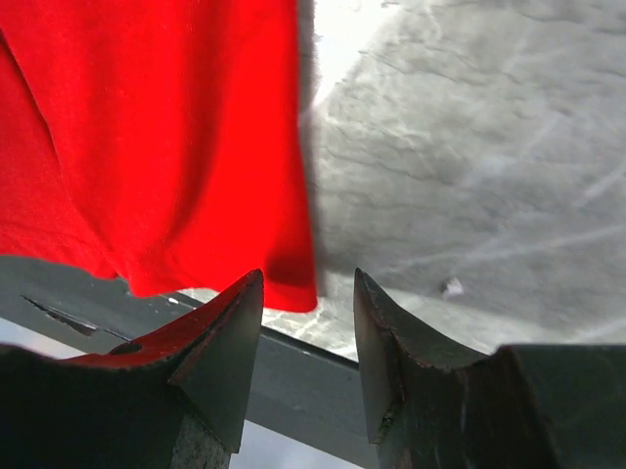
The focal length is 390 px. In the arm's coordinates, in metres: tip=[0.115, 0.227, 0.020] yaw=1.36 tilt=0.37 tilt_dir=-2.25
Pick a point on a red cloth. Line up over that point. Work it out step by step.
Red cloth: at (151, 165)
Going straight down, the gripper lands at: (311, 271)
Offset right in the image ≈ -0.060 m
Offset up in the image ≈ 0.038 m
Image right, in the arm's axes = (cos(yaw), sin(yaw)) = (cos(1.36), sin(1.36)) = (0.209, 0.978)
Image up, in the arm's axes = (-sin(yaw), cos(yaw)) = (-0.978, 0.209)
Move = offset right × image right + offset up × image up = -0.060 × (0.209, 0.978) + 0.038 × (-0.978, 0.209) = (-0.050, -0.051) m
Goal = tip + move = (0.115, 0.227) + (-0.050, -0.051) = (0.065, 0.176) m
Length of the move = √((-0.050)² + (-0.051)²) = 0.071 m
Lined up before the move (within 0.02 m)? 0.071 ≥ 0.02, so no
